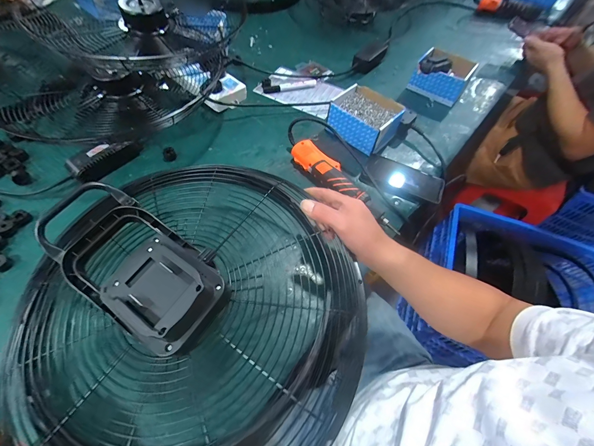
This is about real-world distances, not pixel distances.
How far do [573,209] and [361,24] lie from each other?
110.5 cm

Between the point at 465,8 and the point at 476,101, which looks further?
the point at 465,8

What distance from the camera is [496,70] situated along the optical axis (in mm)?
766

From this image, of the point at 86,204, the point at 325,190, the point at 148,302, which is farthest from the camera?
the point at 86,204

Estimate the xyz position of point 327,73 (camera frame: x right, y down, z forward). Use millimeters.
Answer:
(87, -425, 756)

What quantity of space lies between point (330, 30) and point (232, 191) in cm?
85.9

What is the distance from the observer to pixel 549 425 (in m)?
0.19

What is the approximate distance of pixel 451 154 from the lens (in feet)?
1.94

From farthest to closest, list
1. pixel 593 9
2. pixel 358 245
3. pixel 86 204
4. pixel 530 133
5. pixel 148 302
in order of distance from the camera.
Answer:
pixel 593 9, pixel 530 133, pixel 86 204, pixel 358 245, pixel 148 302

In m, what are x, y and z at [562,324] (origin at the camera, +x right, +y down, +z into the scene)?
(0.273, 0.105, 0.273)

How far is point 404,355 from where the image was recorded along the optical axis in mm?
516

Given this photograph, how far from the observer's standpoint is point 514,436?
18.9cm

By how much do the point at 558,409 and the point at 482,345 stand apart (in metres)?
0.19

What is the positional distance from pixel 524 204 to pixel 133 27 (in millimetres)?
1328

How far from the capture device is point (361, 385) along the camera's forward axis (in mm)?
498

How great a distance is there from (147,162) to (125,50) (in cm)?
28.1

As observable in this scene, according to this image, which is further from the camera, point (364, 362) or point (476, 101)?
point (476, 101)

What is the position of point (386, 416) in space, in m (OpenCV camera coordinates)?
(0.109, 0.236, 0.323)

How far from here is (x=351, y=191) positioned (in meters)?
0.48

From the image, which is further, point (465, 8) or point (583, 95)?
point (465, 8)

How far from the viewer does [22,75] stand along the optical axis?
0.60 m

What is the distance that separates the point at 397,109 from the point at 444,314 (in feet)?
1.43

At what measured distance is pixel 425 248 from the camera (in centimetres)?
110.8
